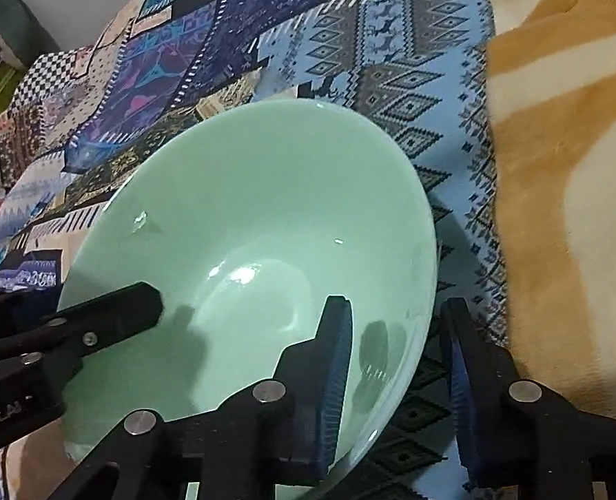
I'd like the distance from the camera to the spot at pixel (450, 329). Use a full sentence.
Measured from the camera, the spot at pixel (450, 329) is 0.096 metres away.
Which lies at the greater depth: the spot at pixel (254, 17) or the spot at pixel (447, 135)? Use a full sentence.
Between the spot at pixel (254, 17) and the spot at pixel (447, 135), the object deeper in the scene is the spot at pixel (254, 17).
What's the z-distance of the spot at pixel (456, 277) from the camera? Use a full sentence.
The range from the camera to the spot at pixel (456, 277) is 0.136 metres.
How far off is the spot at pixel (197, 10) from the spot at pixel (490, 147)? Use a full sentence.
The distance of the spot at pixel (490, 147) from the spot at pixel (197, 10) is about 0.539 metres.
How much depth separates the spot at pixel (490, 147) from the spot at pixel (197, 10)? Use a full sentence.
Compared with the spot at pixel (490, 147), the spot at pixel (197, 10) is farther from the lens by 0.386 metres.
